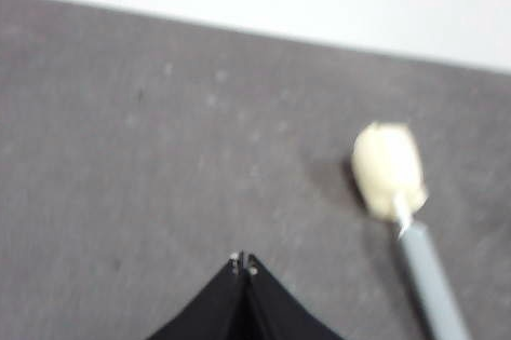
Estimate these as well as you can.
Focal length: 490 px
Q: Where is the grey handle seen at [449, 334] left-right relative to the gripper fingers, and how far in centimetres? Roughly is fine. Write numbers in words.
A: Right by thirteen centimetres.
Q: How far the fingers are from the cup brush in centimetres? Roughly is fine. Write numbers in words.
A: Thirty-three centimetres.
Q: How far should I advance the hand so its fingertips are level with the grey handle in centimetres? Roughly is fine. Write numbers in words.
A: Fifteen centimetres.
Q: on the wrist cam picture how far up or down is the grey handle from where the fingers aim
Use centimetres. Roughly is fine. Write numbers in words.
A: Down by thirteen centimetres.
